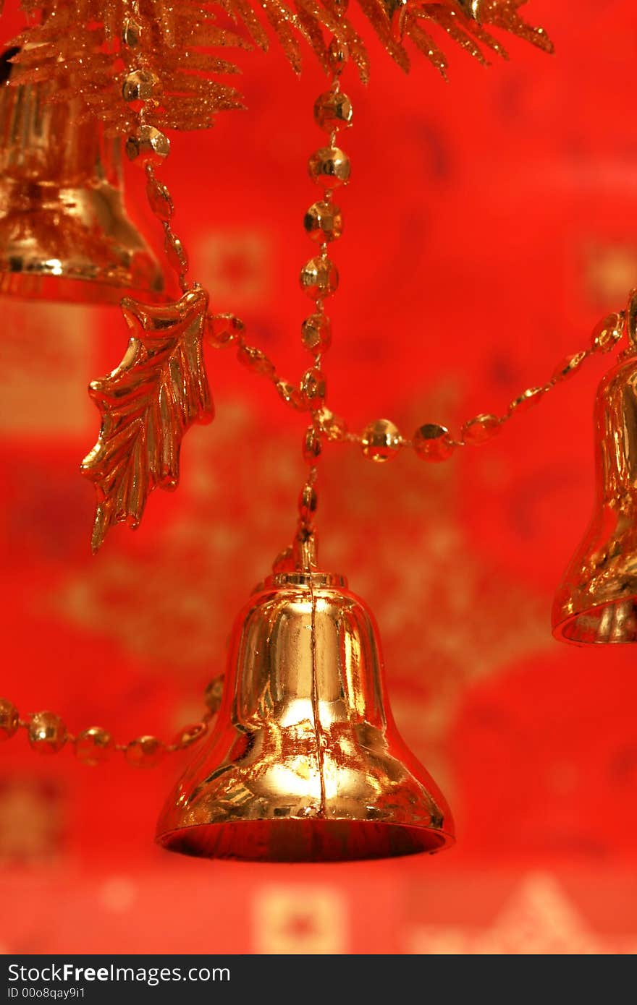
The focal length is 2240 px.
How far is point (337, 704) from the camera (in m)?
0.296
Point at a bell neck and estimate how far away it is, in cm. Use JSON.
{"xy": [307, 579], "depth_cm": 29.9}
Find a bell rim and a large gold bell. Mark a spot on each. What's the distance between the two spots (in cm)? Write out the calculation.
Bell rim: at (298, 853), depth ≈ 31.2 cm
Large gold bell: at (304, 742), depth ≈ 28.9 cm
Gap across the image ≈ 1.8 cm
Depth gap = 31.2 − 28.9 = 2.3 cm
Distance = √(gap across the image² + depth gap²) = √(1.8² + 2.3²) = 2.9 cm
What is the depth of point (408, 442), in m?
0.311
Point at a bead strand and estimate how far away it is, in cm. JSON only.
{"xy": [321, 283], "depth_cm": 30.4}
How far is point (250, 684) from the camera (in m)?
0.298
